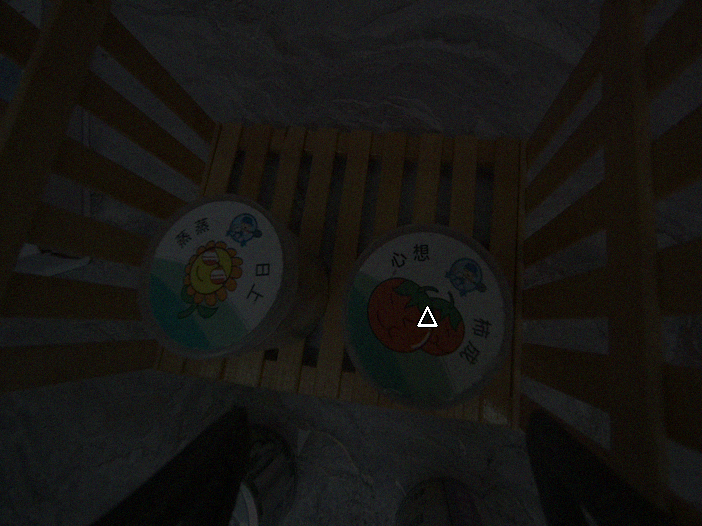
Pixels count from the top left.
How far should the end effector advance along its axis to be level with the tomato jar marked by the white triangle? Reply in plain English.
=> The axial distance from the jaws to the tomato jar marked by the white triangle is 54 millimeters.
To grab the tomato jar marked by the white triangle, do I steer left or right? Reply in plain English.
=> For alignment with the tomato jar marked by the white triangle, the direction of travel is right.
